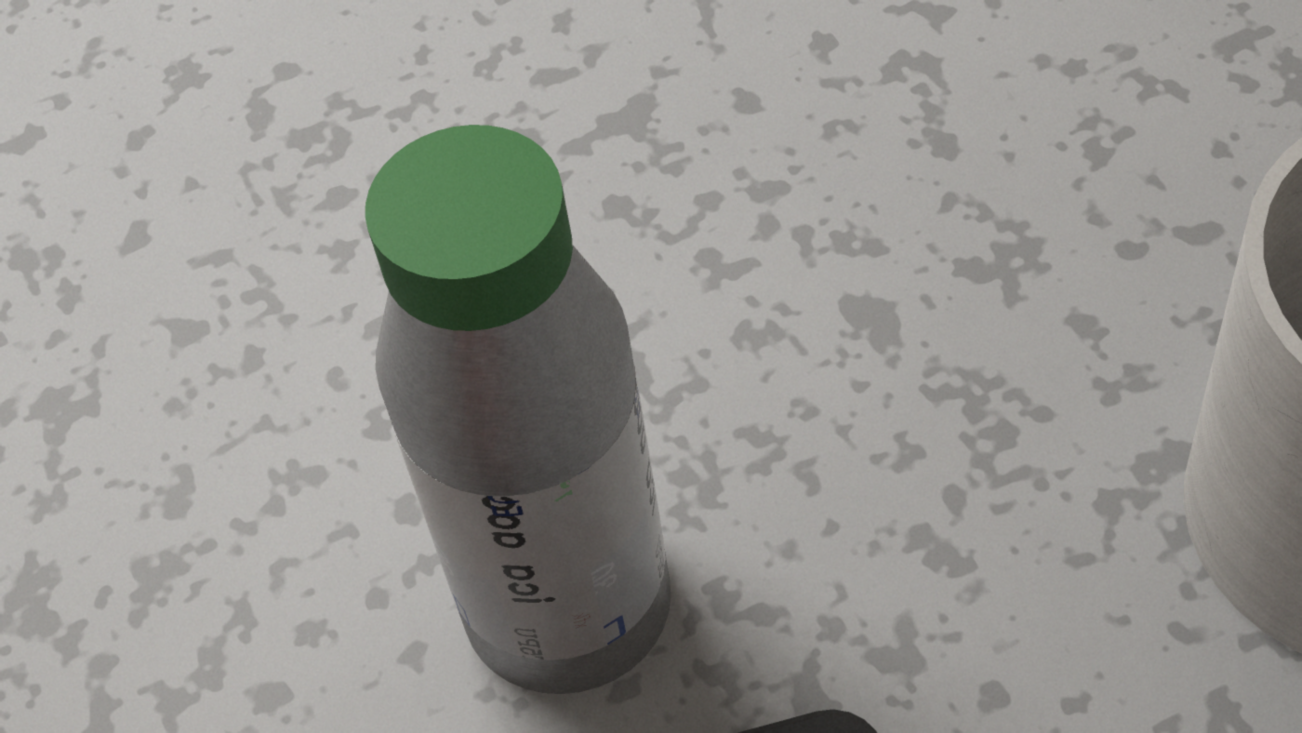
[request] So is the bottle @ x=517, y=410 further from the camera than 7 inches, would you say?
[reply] Yes.
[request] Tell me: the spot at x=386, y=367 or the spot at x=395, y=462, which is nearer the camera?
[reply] spot at x=386, y=367
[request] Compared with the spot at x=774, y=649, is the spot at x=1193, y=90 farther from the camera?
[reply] Yes.
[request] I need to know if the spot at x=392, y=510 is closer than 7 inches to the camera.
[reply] No.
